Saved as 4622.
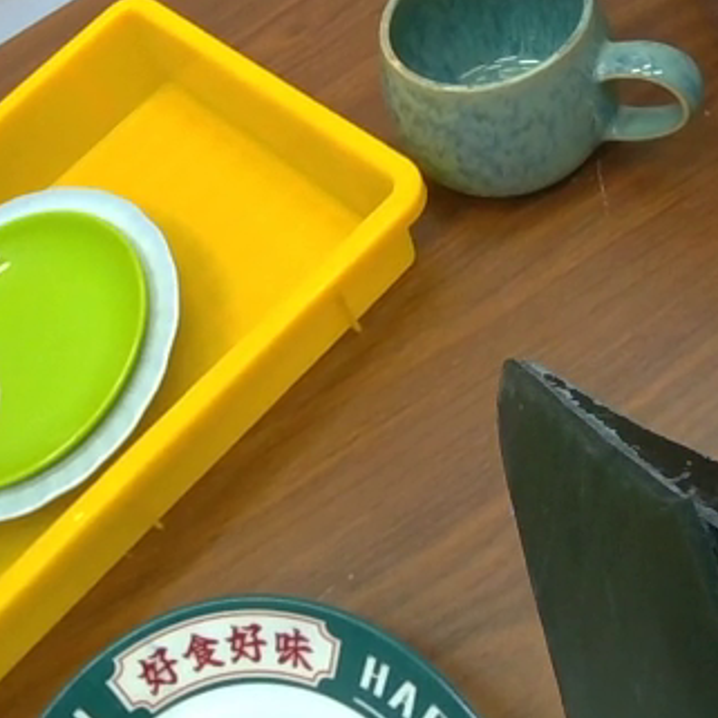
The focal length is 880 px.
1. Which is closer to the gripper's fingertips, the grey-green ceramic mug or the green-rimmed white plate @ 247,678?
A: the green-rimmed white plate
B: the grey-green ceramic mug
A
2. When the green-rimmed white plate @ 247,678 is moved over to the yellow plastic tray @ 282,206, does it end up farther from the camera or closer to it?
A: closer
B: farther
B
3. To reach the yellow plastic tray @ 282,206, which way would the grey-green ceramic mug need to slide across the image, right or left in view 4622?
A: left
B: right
A
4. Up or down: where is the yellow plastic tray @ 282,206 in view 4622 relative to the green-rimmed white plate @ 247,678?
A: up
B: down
A
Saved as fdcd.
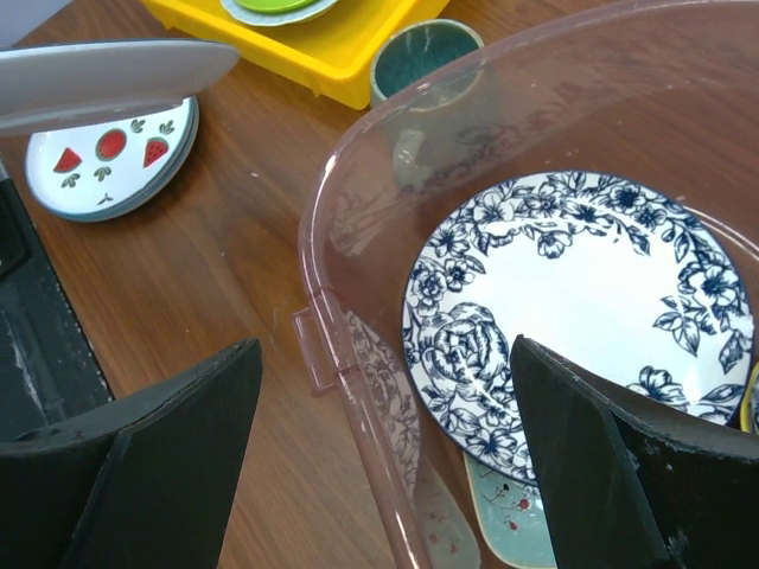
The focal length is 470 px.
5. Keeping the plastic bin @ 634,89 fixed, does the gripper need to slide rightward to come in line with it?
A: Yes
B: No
A
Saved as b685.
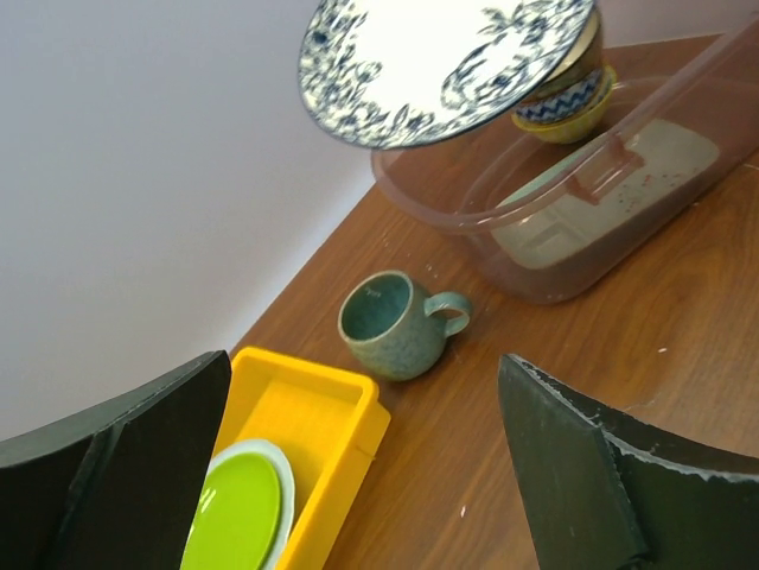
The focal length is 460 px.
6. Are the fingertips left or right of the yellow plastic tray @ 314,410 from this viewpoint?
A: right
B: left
A
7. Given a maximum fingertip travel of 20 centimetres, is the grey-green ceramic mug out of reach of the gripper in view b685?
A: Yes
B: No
A
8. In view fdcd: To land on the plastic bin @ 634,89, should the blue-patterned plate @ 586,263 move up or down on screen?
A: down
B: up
B
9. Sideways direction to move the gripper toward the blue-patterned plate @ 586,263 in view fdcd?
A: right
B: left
A
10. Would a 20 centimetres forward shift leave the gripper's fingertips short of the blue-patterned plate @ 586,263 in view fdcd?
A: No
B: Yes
A
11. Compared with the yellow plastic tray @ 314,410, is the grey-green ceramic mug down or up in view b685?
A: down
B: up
B
